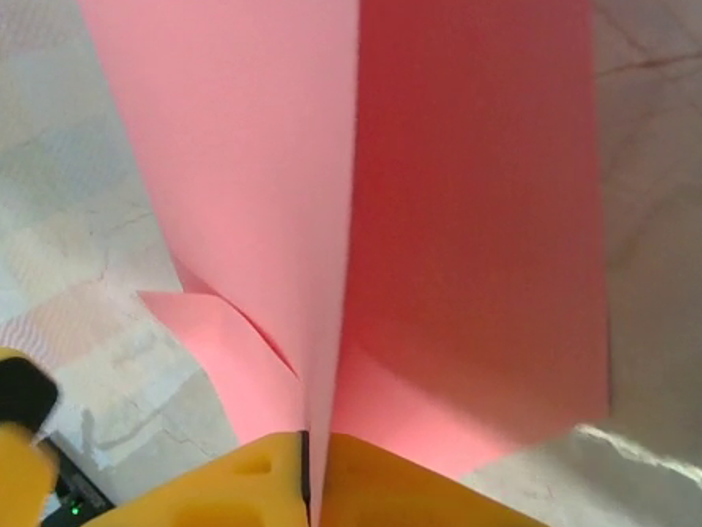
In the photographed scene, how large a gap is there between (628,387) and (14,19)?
0.15 m

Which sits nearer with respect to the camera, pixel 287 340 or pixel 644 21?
pixel 644 21

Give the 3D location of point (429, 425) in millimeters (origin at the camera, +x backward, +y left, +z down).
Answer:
(-105, -13, 27)

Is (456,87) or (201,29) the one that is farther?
(201,29)

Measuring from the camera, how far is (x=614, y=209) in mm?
66

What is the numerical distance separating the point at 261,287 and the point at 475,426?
49 mm

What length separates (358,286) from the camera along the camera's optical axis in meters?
0.10

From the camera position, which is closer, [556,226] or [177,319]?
[556,226]

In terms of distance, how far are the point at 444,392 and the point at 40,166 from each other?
0.15m

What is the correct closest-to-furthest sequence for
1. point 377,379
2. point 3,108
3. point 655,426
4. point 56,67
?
point 655,426, point 377,379, point 56,67, point 3,108

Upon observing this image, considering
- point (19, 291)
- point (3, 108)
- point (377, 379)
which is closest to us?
point (377, 379)

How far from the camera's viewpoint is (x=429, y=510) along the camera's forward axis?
72 mm

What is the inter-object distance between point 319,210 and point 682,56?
5.5 centimetres

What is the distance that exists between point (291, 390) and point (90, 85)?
8.2 centimetres

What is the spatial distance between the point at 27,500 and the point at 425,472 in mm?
81

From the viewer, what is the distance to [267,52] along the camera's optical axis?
0.288ft

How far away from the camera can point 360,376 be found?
111mm

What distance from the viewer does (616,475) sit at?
0.09 metres

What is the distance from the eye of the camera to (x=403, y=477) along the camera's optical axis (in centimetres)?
7.7

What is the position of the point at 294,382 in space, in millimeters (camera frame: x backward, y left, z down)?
(-133, 12, 25)

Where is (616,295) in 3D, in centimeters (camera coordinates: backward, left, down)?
(-7.1, -2.9, 0.3)

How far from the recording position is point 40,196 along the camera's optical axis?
201mm

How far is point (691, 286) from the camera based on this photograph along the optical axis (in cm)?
6.5
